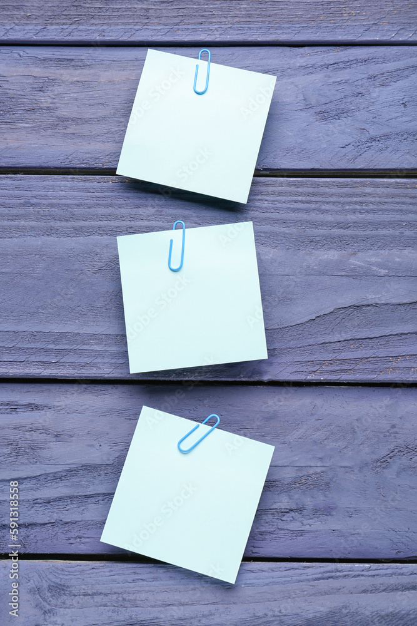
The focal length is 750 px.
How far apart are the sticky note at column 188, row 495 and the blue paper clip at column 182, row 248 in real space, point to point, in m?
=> 0.133 m
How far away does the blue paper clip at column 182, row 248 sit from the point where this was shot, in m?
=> 0.411 m
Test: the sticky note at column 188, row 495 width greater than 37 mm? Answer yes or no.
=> yes
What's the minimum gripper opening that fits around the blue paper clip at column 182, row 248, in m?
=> 0.008 m
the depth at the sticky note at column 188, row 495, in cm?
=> 40.3 cm
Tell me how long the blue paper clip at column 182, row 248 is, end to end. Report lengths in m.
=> 0.028 m
